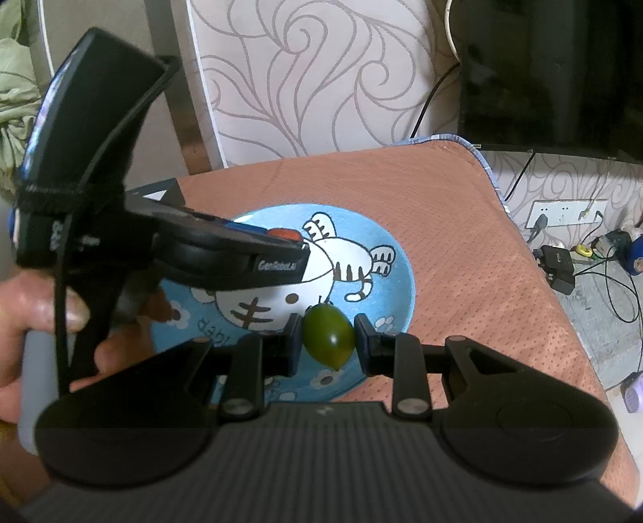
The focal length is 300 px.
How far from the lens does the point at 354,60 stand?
451mm

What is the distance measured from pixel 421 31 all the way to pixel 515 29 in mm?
172

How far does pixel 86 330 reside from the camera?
89 mm

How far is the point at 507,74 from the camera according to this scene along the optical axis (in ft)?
1.226

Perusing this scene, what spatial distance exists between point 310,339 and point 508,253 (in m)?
0.226

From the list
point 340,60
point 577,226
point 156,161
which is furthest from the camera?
point 577,226

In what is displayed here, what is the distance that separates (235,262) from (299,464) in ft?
0.252

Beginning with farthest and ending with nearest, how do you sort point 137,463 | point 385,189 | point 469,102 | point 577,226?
point 577,226, point 469,102, point 385,189, point 137,463

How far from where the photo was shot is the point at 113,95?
62mm

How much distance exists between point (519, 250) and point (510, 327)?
104mm

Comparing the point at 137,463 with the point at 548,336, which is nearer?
the point at 137,463

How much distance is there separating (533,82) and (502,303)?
0.439m

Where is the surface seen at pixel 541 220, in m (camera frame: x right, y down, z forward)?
(0.586, -0.076, 0.658)

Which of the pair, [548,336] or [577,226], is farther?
[577,226]

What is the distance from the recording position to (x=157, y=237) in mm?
90

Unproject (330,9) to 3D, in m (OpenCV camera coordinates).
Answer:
(0.007, -0.404, 0.388)

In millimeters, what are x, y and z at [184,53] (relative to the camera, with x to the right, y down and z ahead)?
(-238, -327, 381)

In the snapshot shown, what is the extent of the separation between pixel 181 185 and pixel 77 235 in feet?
1.415

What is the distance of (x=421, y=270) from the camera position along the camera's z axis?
25.4cm

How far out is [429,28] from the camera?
1.317 ft

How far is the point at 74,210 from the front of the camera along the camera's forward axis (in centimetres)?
6.0

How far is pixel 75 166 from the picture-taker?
0.197ft

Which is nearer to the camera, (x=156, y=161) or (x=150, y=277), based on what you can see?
(x=150, y=277)
